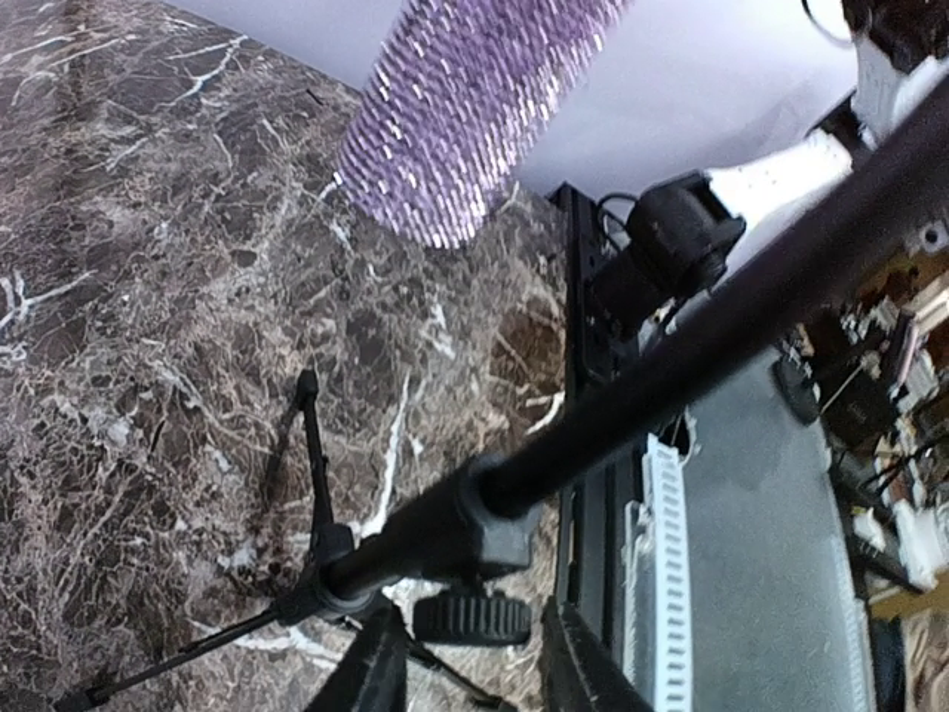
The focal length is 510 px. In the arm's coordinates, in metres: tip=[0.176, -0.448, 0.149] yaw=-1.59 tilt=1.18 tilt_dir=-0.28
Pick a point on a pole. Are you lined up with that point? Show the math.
Pole: at (668, 371)
Where the gripper would land if it went straight down: (474, 627)
Gap right in the image ≈ -0.009 m, after correcting for the viewing angle (in raw pixels, the point is right of the landing spot)
Gap up in the image ≈ 0.020 m
Image right, in the arm's axes = (cos(yaw), sin(yaw)) = (cos(-1.59), sin(-1.59)) = (-0.019, -1.000)
Image up, in the arm's axes = (-sin(yaw), cos(yaw)) = (1.000, -0.019)
Move = gap right × image right + gap up × image up = -0.009 × (-0.019, -1.000) + 0.020 × (1.000, -0.019) = (0.020, 0.009) m
New position = tip + move = (0.176, -0.448) + (0.020, 0.009) = (0.196, -0.439) m
Distance to move = √(0.020² + 0.009²) = 0.022 m
Lined up (within 0.02 m)? 0.022 ≥ 0.02, so no
